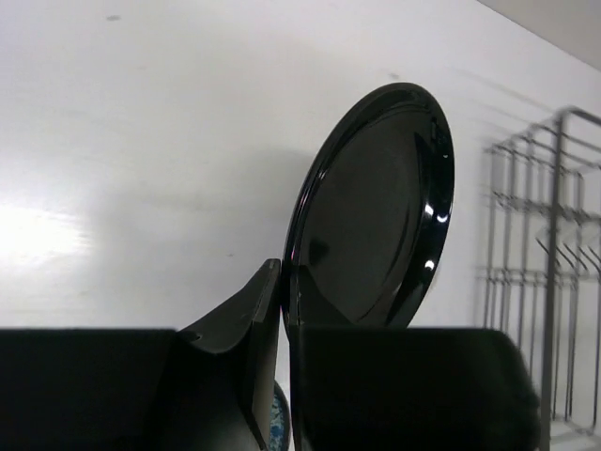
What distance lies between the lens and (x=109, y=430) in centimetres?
2.9

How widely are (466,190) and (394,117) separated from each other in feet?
1.11

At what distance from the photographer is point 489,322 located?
48.8cm

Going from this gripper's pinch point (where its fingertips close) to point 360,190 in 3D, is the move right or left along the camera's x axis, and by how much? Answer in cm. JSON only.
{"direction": "right", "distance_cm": 3.5}

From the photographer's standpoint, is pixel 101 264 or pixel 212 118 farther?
pixel 212 118

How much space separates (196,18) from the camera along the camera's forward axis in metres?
0.32

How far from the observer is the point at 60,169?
0.886ft

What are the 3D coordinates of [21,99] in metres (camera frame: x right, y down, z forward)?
(-0.199, -0.092, 0.260)

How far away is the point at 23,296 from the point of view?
25.8cm

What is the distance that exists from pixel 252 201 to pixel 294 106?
0.10m

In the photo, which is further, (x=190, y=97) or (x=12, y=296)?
(x=190, y=97)

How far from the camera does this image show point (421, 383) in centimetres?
3.1

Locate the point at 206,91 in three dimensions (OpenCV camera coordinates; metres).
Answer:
(-0.083, -0.120, 0.321)

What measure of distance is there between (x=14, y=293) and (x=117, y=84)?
0.566ft

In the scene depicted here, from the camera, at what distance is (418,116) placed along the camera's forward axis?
0.19 meters

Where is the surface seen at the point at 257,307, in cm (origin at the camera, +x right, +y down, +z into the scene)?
(-1.1, 2.0, 9.5)

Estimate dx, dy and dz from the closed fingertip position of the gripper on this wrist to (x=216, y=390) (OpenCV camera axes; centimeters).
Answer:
(-0.6, 0.6, -9.7)

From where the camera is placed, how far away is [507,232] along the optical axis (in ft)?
1.67

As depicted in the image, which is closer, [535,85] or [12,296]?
[12,296]

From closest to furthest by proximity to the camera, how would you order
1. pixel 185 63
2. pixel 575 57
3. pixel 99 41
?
pixel 99 41 < pixel 185 63 < pixel 575 57

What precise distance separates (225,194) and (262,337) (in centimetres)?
25.9

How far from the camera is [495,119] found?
0.50 meters

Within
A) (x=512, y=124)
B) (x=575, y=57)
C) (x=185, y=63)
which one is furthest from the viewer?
(x=575, y=57)

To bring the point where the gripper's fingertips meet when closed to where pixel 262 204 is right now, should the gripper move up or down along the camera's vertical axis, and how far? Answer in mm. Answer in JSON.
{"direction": "up", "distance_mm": 39}

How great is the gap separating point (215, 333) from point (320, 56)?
0.36m

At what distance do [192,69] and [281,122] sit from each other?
0.299 ft

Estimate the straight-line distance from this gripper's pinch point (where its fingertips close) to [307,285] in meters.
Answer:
0.04
